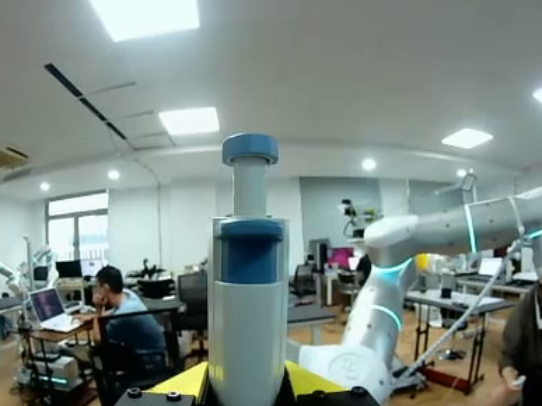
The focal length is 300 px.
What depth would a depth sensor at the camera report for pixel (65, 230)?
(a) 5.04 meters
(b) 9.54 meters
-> a
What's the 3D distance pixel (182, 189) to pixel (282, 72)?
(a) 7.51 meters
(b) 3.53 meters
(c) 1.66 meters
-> b
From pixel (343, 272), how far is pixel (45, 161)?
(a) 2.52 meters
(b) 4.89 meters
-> b
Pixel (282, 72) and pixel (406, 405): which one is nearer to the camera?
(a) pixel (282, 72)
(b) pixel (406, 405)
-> b
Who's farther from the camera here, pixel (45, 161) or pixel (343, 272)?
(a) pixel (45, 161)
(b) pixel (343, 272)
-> b
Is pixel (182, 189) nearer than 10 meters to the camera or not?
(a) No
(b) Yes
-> b
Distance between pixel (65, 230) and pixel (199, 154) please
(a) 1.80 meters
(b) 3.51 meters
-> b
